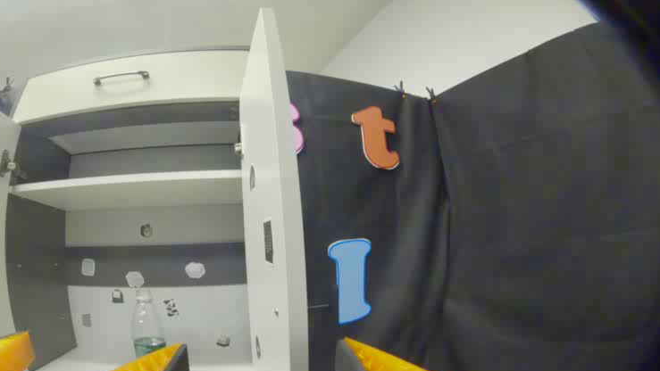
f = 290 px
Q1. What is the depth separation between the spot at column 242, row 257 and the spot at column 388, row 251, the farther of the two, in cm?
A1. 27.3

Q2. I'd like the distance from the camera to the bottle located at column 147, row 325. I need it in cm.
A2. 49.5

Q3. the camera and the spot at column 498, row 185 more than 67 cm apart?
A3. Yep.

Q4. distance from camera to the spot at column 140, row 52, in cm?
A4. 44.0

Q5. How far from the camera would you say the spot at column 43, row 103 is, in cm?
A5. 32.5

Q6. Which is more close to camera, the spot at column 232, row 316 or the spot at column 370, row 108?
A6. spot at column 232, row 316

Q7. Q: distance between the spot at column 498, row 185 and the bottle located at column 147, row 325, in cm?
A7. 116.2

